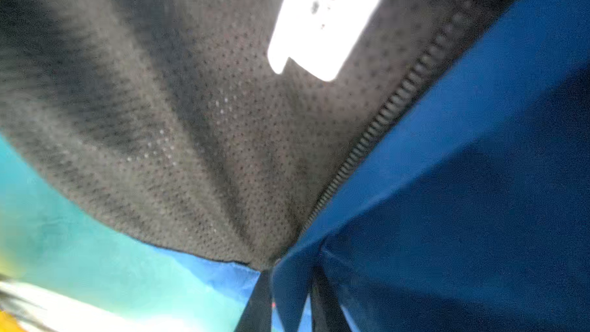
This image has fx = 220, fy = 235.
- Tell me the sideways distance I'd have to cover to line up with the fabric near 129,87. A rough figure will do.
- Left: 42 mm.
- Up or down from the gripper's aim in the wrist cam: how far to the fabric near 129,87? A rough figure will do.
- Up: 77 mm.
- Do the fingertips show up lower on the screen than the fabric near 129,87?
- Yes.
